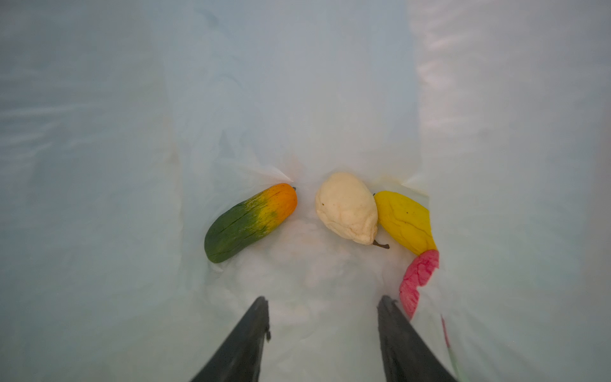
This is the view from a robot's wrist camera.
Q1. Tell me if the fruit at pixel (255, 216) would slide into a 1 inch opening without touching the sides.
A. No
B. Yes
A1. A. No

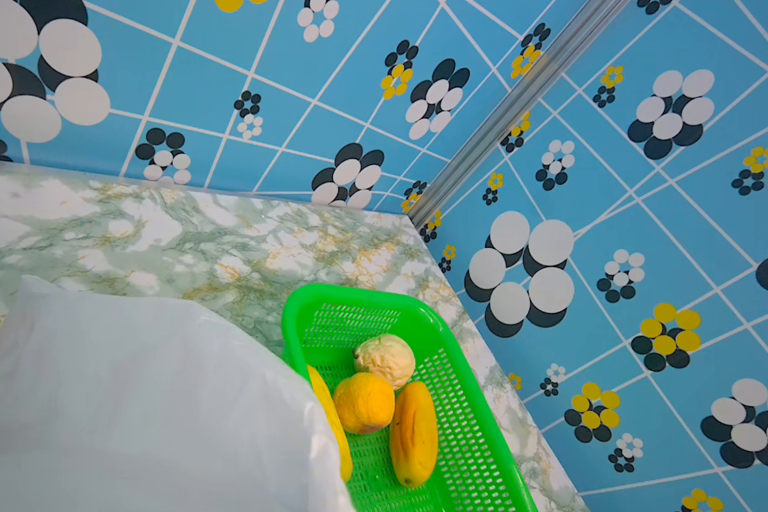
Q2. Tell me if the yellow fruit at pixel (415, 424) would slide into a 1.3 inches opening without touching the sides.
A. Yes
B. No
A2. B. No

